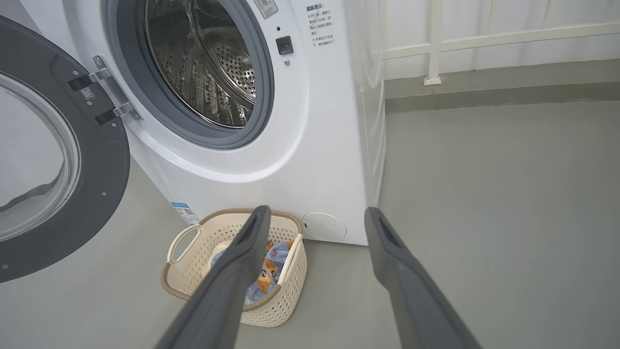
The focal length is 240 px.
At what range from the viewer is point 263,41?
34.3 cm

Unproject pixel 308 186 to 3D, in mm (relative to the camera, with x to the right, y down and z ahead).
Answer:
(-1, 25, 482)

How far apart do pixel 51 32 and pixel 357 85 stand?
0.574 m

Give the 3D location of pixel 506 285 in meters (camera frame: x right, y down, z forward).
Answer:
(0.363, 0.203, 0.430)

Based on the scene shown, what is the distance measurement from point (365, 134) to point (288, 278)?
0.917 ft

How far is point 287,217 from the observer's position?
1.764 ft

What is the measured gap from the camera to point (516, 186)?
1.980 ft

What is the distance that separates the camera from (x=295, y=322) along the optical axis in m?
0.474

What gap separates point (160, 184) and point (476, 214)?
0.815m

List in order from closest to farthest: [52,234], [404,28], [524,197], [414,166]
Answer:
[52,234] → [524,197] → [414,166] → [404,28]

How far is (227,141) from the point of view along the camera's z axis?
1.604 ft

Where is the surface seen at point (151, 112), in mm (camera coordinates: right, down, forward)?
(-332, -131, 498)

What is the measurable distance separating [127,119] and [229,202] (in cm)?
29.0

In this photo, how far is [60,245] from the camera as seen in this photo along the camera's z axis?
465 millimetres

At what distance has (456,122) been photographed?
0.910 m

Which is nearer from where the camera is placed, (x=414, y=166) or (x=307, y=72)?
(x=307, y=72)

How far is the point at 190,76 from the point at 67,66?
215mm

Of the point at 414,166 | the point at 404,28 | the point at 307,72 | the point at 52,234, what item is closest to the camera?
the point at 307,72

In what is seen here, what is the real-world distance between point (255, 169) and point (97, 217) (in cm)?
34.9

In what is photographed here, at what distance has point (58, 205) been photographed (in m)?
0.439

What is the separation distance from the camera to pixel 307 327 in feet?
1.512

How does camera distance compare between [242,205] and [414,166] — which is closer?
[242,205]

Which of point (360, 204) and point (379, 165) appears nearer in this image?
point (360, 204)
